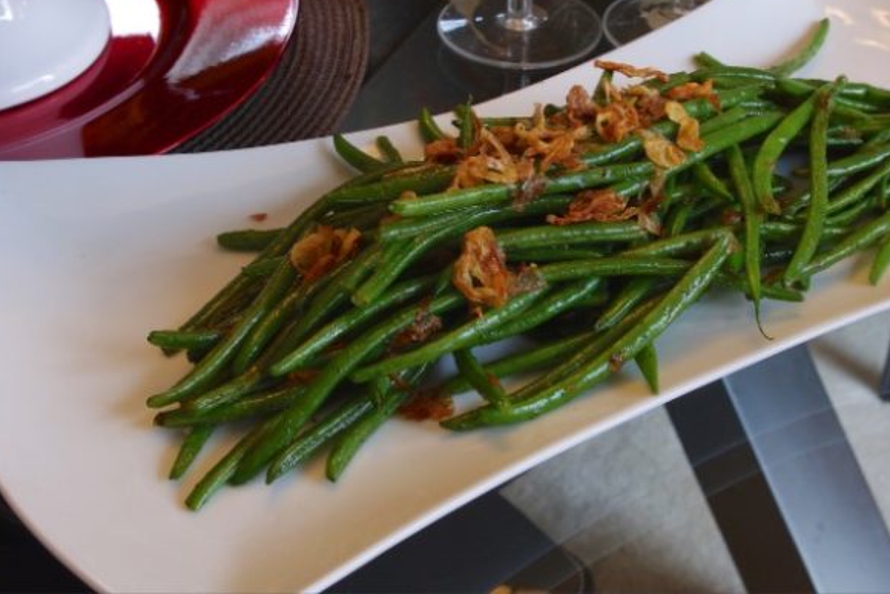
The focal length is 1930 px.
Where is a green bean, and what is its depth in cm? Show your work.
Location: (605, 355)
Edge pixels: (451, 429), (728, 254)
Span in pixels = √((728 − 451)² + (429 − 254)²) = 328 px
Physical span ≈ 12.0 cm
Distance = focal length × physical span / span in pixels = 1930 × 12.0 / 328 = 70.6 cm
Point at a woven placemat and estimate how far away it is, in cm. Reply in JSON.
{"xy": [304, 59], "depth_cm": 89.5}
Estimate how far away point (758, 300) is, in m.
0.725
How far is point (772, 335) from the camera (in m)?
0.727
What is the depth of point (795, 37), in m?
0.879
